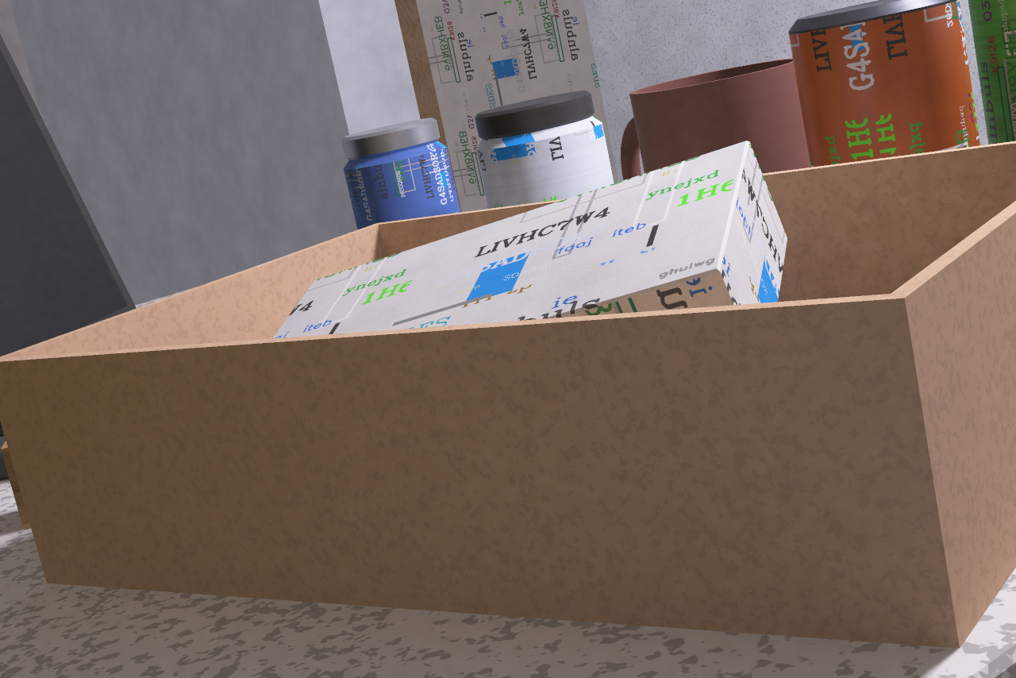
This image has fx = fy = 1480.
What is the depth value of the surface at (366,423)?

About 38.1 centimeters

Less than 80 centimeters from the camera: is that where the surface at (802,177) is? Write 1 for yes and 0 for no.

1

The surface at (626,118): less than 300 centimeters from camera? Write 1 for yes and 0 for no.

1

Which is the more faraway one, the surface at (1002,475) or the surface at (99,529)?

The surface at (99,529)

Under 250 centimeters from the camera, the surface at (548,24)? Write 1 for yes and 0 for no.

0

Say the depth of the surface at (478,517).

About 36.9 centimeters

